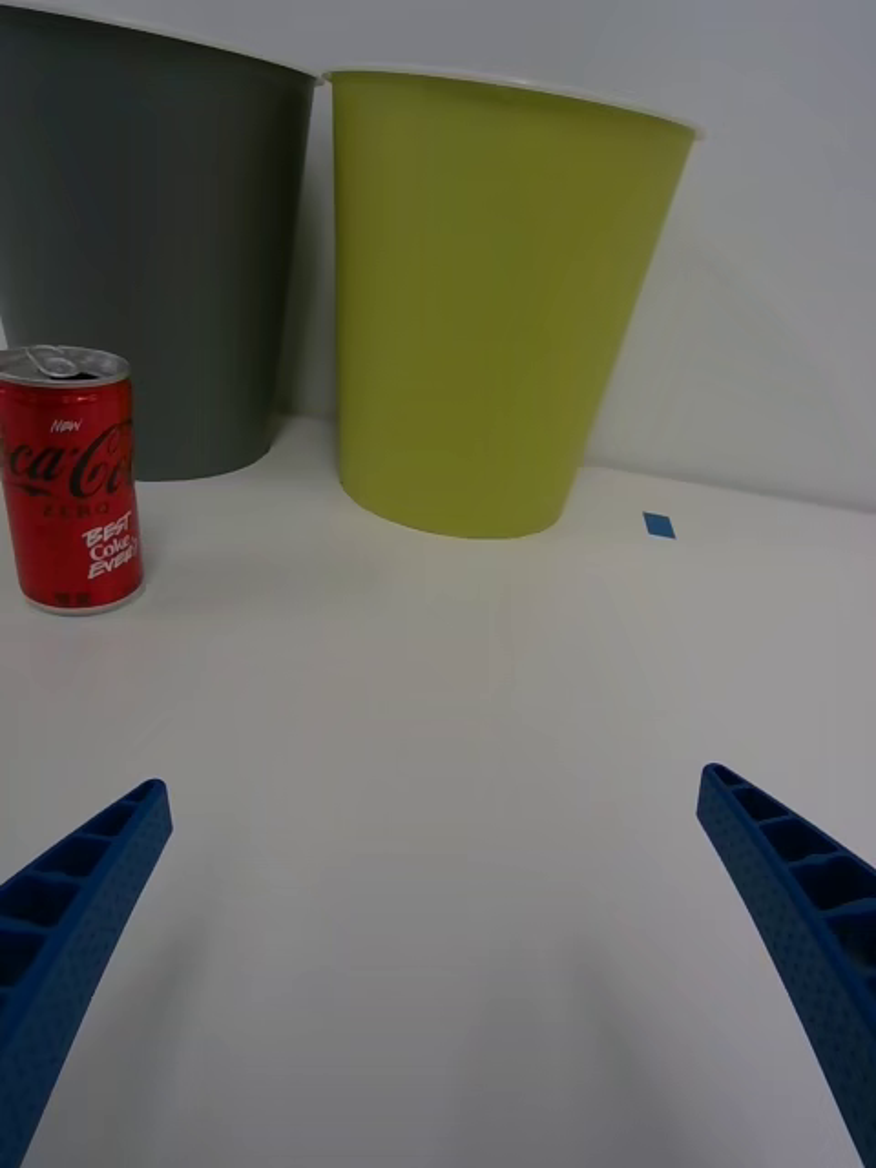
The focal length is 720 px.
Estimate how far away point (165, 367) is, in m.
0.41
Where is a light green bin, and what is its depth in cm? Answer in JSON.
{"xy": [490, 300], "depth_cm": 35.5}
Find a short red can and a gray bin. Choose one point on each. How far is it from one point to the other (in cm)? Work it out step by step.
Short red can: at (68, 479), depth ~ 27.9 cm
Gray bin: at (146, 256), depth ~ 36.8 cm
Offset across the image ~ 12.9 cm
Depth offset = 36.8 - 27.9 = 8.9 cm
Total distance = sqrt(offset across the image**2 + depth offset**2) = sqrt(12.9**2 + 8.9**2) = 15.7 cm
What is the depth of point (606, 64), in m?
0.44
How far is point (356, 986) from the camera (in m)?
0.19
